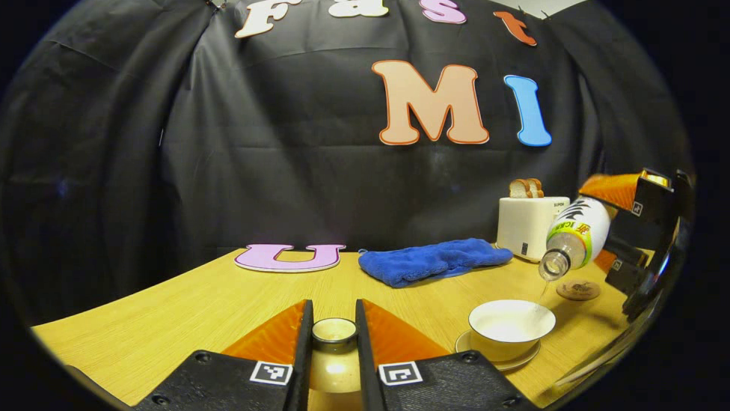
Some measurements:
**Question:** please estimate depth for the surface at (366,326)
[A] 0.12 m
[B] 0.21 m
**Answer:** [A] 0.12 m

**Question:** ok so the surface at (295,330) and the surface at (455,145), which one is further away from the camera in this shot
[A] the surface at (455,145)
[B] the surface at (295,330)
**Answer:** [A] the surface at (455,145)

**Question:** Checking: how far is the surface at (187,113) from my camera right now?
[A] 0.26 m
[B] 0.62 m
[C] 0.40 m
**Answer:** [B] 0.62 m

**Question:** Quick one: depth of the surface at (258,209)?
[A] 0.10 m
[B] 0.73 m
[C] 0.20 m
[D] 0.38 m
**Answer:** [B] 0.73 m

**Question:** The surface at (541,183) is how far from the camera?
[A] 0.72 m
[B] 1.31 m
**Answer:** [A] 0.72 m

